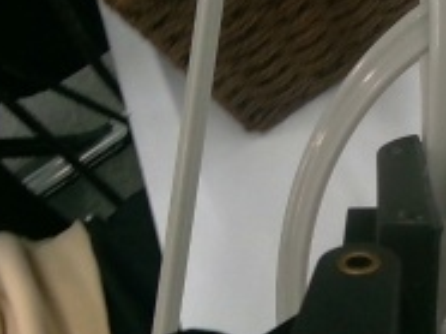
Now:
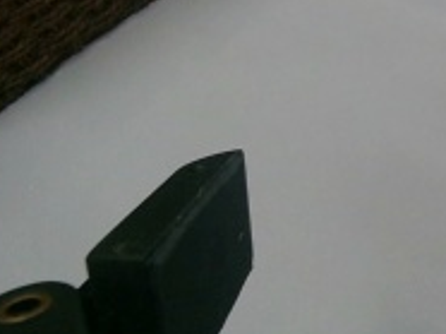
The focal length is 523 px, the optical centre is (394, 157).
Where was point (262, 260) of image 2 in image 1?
out of view
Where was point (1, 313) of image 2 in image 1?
on the gripper
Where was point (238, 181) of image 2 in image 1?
on the gripper
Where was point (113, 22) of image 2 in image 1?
hidden
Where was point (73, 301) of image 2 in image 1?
on the gripper
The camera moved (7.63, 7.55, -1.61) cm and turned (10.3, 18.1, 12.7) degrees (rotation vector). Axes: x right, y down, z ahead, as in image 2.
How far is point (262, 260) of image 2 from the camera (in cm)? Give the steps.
In image 1: out of view, so can't triangulate
Depth by eye ≈ 22.7 cm
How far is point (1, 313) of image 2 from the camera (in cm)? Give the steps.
In image 1: it moves with the camera, so can't triangulate
Depth by eye ≈ 6.3 cm
